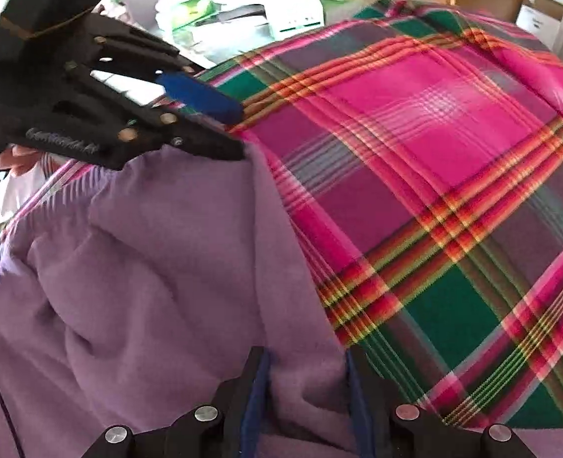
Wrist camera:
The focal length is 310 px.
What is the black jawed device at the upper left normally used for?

gripping and holding things

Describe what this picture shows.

Black grippers are handling a plain purple fabric that lies on a pink and green plaid cloth.

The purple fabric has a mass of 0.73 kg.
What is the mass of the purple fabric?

The purple fabric has a mass of 0.73 kg.

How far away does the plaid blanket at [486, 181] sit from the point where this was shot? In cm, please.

14.6

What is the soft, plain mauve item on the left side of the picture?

a piece of purple fabric

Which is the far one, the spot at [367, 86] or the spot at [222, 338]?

spot at [367, 86]

